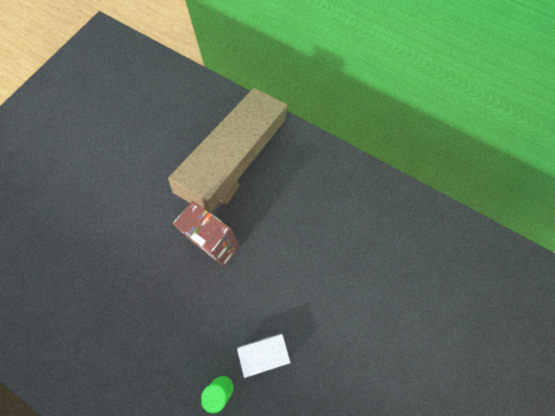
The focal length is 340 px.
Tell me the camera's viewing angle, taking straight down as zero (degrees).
Approximately 19°.
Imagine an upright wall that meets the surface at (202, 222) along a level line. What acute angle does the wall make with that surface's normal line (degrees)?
Approximately 0°.
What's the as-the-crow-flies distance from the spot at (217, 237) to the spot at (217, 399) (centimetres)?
Approximately 19.2 cm.
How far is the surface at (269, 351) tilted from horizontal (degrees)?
Approximately 0°.
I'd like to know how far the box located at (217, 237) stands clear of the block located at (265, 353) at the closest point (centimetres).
Approximately 11.7 cm.
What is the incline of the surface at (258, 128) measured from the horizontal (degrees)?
Approximately 13°.
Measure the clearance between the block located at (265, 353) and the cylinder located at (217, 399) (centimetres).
Approximately 2.3 cm.
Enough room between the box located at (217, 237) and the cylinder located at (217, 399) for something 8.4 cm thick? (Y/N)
Y.
